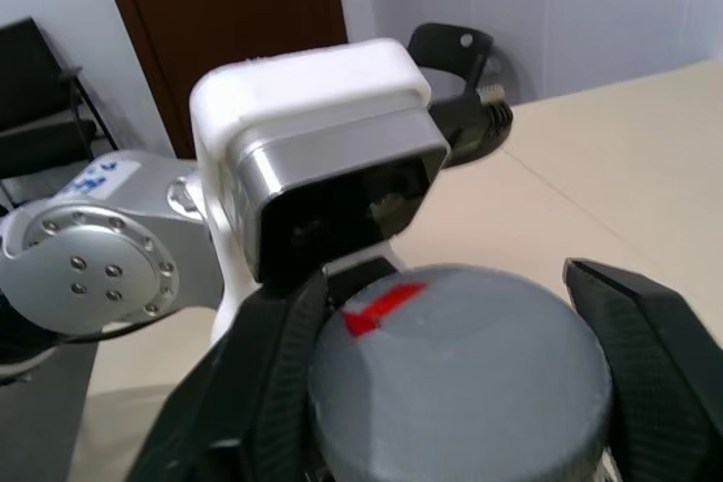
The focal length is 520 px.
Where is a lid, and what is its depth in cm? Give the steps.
Pixel: (460, 372)
Endpoints: (312, 409), (610, 409)
Span in pixels = 610 − 312 = 298 px
Physical span ≈ 4.3 cm
Depth = focal length × physical span / span in pixels = 520 × 4.3 / 298 = 7.5 cm
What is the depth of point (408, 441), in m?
0.067
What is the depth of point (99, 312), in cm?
20.0
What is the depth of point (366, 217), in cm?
10.2
